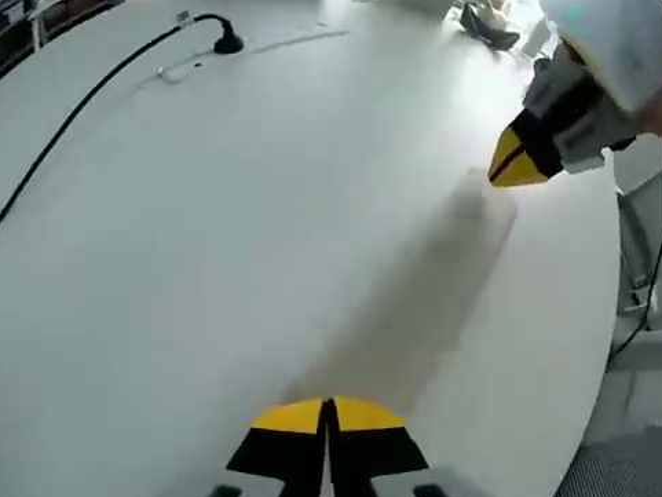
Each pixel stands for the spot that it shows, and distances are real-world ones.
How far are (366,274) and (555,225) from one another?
0.26m

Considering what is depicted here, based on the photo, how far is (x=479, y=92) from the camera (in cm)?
36.9

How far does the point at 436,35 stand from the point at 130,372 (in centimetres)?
72.3

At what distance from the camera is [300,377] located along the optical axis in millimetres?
156

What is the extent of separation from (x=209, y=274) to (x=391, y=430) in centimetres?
14.2

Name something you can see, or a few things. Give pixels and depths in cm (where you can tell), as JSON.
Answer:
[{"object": "broad round white table", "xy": [226, 236], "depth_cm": 18.6}, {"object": "black cable", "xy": [57, 136]}]

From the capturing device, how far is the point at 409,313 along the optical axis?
0.614 ft

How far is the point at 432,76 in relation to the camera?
1.156ft

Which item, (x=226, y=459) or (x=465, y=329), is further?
(x=465, y=329)

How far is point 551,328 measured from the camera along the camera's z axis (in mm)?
207

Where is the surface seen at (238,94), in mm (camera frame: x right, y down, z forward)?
(-93, -155, 253)

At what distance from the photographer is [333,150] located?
23.8 cm

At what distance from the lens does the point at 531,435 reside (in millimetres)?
159

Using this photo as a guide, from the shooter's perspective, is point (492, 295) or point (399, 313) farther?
point (492, 295)

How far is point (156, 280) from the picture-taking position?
0.535ft

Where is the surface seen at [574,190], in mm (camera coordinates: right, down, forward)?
(374, -97, 326)

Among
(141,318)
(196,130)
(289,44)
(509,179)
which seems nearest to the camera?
(141,318)

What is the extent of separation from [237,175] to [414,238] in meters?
0.14
